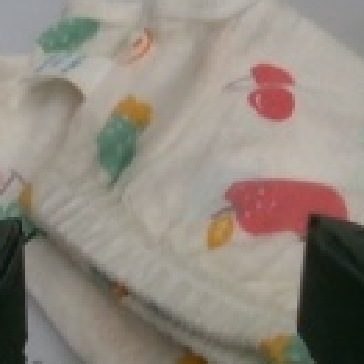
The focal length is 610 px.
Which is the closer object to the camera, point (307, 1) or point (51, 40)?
point (51, 40)

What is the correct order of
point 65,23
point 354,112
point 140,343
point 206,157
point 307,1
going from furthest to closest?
point 307,1 → point 65,23 → point 354,112 → point 206,157 → point 140,343

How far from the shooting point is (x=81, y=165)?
0.178m

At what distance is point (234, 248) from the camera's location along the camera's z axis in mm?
163

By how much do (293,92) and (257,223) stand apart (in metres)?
0.057

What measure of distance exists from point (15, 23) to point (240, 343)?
6.30 inches

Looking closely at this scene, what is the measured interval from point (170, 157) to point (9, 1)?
112 mm

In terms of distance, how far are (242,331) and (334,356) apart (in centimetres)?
5.1

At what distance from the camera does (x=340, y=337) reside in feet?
0.293

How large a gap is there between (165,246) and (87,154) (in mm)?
40

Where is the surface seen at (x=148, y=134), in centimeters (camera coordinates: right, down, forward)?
(-1.1, -1.4, 18.8)

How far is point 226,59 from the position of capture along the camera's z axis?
0.695 feet

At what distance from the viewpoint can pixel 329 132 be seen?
0.197 m

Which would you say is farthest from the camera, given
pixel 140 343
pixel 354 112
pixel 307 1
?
pixel 307 1

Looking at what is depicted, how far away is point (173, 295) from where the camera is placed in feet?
0.486

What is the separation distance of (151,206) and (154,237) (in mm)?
12

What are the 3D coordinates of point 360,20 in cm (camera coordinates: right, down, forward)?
(7.1, -6.5, 26.2)

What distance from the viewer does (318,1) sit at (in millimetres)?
267

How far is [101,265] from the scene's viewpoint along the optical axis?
155 mm

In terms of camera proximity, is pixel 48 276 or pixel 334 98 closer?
pixel 48 276

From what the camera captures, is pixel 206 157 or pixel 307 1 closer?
pixel 206 157

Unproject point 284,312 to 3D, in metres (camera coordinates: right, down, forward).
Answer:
(0.024, 0.031, 0.145)

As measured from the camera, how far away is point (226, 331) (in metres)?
0.142
